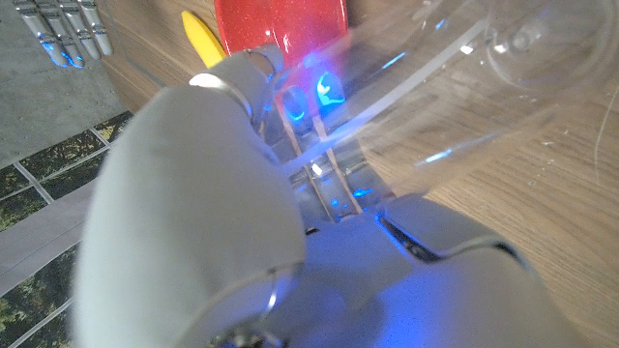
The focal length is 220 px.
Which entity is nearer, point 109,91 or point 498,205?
point 498,205

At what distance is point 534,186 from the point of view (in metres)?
0.201

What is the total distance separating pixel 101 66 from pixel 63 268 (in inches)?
24.36

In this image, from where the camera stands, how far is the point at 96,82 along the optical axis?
0.754m

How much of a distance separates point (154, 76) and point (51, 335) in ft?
1.808

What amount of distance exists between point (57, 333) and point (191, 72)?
0.545 meters

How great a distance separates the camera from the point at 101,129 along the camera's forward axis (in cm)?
79.0

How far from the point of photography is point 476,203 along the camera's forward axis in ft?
0.781

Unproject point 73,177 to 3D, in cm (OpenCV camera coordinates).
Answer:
(-69.7, -0.5, 65.5)

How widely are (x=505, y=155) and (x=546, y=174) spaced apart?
0.035 meters

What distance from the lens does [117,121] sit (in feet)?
2.702

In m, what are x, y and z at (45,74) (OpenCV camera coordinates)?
(-0.779, -0.288, 0.653)

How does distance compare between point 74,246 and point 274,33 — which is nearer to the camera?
point 274,33

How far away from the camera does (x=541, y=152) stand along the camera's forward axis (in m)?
0.185

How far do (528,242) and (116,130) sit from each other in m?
1.107

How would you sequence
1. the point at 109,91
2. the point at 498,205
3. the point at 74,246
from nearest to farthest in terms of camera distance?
the point at 498,205 → the point at 74,246 → the point at 109,91

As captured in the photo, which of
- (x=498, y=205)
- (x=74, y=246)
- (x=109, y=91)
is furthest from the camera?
(x=109, y=91)

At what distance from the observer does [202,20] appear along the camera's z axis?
340 mm

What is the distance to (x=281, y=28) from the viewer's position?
0.248m

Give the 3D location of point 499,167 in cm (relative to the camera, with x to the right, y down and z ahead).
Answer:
(18.7, -1.0, 20.8)

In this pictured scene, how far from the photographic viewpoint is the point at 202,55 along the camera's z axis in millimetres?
327

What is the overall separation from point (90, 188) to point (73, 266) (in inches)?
8.83
